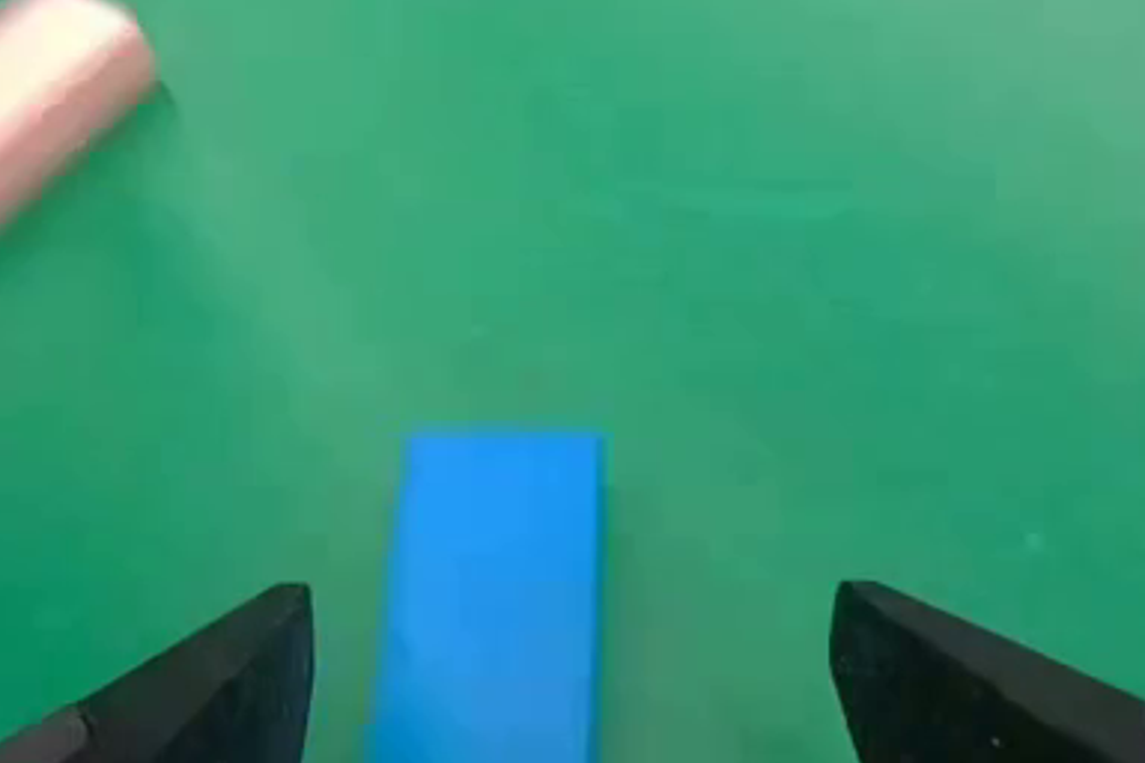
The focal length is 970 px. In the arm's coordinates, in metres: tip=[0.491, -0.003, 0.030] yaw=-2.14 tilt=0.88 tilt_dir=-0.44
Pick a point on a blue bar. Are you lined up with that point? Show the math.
Blue bar: at (484, 645)
Going straight down, the gripper lands at: (578, 668)
Offset right in the image ≈ -0.012 m
Offset up in the image ≈ 0.004 m
Image right, in the arm's axes = (cos(yaw), sin(yaw)) = (cos(-2.14), sin(-2.14)) = (-0.539, -0.842)
Image up, in the arm's axes = (-sin(yaw), cos(yaw)) = (0.842, -0.539)
Move = offset right × image right + offset up × image up = -0.012 × (-0.539, -0.842) + 0.004 × (0.842, -0.539) = (0.010, 0.008) m
New position = tip + move = (0.491, -0.003) + (0.010, 0.008) = (0.501, 0.005) m
Distance to move = √(0.010² + 0.008²) = 0.013 m
Lined up (within 0.02 m)? 0.013 < 0.02, so yes
